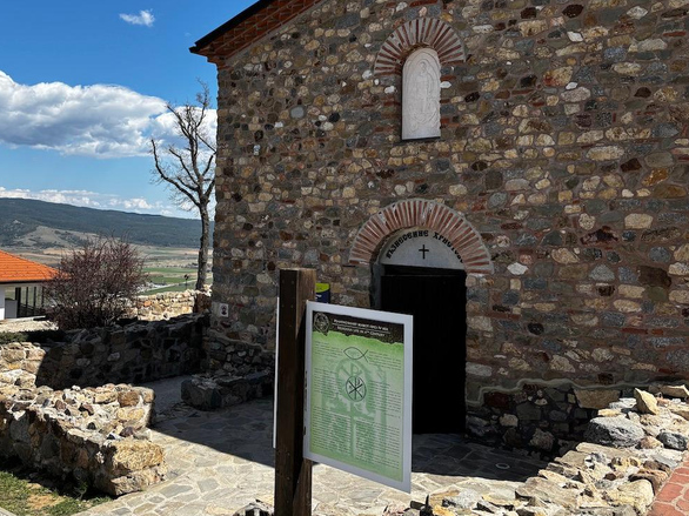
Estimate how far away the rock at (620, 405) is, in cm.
618.9
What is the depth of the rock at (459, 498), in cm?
432.8
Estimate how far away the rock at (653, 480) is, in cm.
455.9
